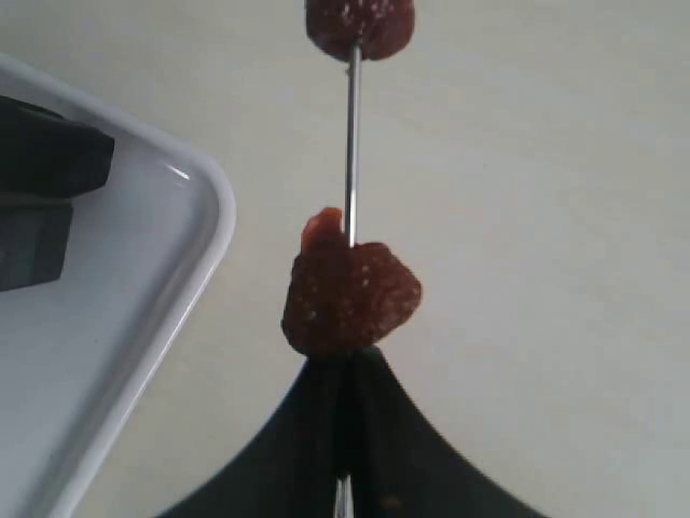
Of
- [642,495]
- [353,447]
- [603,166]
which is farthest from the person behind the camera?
[603,166]

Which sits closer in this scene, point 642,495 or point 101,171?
point 642,495

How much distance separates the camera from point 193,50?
232 millimetres

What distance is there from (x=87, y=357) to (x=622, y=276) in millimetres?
199

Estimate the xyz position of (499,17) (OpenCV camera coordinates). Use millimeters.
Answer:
(65, -91, 222)

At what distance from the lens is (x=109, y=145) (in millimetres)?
207

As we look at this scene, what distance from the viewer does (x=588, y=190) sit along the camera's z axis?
0.20 metres

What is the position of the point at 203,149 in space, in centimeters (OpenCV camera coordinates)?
(-5.8, -3.6, 22.0)

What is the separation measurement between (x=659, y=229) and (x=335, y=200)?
4.70 inches

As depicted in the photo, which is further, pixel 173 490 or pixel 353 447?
pixel 173 490

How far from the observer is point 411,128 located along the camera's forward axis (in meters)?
0.21

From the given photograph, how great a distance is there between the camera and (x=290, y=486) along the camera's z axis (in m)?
0.07

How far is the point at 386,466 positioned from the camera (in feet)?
0.24

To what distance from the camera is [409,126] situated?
0.21 meters

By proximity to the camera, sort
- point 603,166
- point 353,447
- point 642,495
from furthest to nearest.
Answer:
point 603,166, point 642,495, point 353,447

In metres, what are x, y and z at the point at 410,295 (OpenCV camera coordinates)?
(0.013, 0.011, 0.106)

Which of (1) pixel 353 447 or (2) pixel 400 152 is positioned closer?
(1) pixel 353 447

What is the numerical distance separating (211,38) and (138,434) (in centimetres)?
16.4

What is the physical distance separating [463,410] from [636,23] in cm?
16.8

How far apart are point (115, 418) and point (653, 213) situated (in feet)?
0.68

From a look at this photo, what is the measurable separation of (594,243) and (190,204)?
0.15m

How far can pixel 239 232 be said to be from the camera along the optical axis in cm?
21.0

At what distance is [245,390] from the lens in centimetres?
19.5
